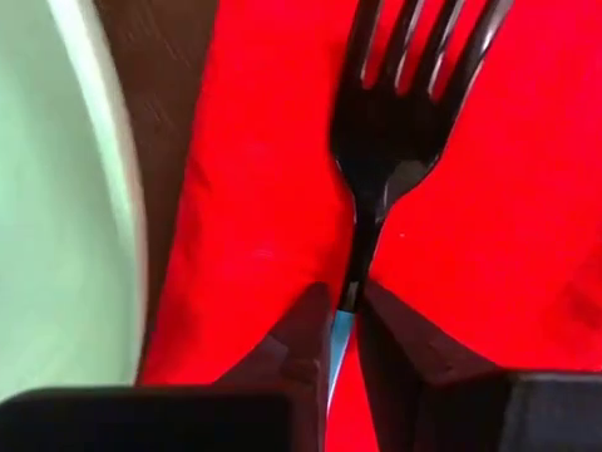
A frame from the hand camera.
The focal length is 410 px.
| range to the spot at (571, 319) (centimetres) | 9.6 |
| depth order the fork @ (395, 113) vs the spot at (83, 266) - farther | spot at (83, 266) |
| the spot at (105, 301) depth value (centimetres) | 10.8 |
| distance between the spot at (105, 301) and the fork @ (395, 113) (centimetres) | 8.7 |
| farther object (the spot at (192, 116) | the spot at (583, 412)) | spot at (192, 116) |
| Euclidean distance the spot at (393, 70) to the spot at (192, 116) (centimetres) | 4.5 |
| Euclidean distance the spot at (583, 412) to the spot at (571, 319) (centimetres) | 7.3 |
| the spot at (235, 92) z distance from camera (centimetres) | 8.6 |
